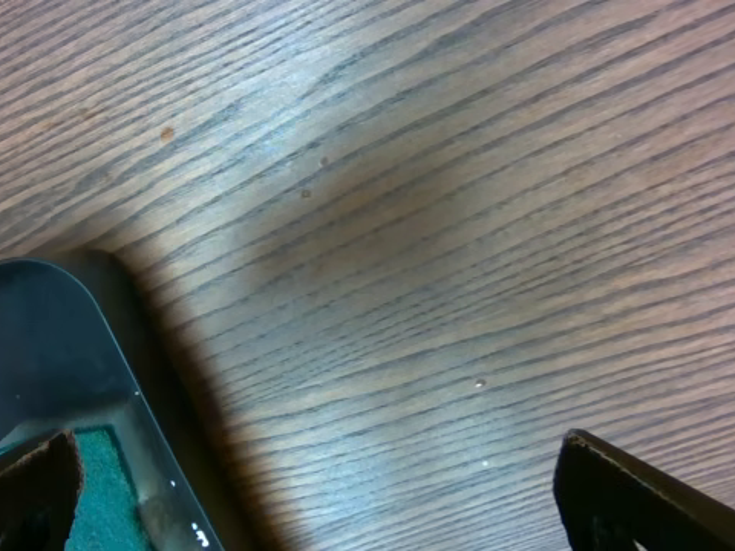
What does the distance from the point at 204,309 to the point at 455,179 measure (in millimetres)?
114

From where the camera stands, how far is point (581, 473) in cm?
9.1

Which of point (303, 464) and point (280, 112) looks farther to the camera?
point (303, 464)

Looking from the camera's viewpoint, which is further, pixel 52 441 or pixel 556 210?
pixel 556 210

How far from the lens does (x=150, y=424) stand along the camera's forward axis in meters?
0.20

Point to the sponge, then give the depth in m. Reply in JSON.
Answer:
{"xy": [106, 490], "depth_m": 0.191}

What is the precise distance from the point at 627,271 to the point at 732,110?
0.218 ft

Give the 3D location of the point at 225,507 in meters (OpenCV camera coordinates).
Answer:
(-0.061, 0.100, 0.209)

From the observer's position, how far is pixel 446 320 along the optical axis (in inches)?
8.24

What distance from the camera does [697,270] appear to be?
0.21m

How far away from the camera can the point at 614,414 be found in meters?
0.22

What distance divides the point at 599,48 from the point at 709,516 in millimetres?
166

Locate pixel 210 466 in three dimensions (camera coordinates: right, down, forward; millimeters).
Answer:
(-68, 83, 210)

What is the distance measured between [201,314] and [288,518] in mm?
109

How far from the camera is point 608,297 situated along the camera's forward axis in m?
0.21

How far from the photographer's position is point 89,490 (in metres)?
0.19

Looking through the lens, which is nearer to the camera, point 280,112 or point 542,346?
point 280,112

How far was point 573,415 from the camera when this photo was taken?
22.4 cm
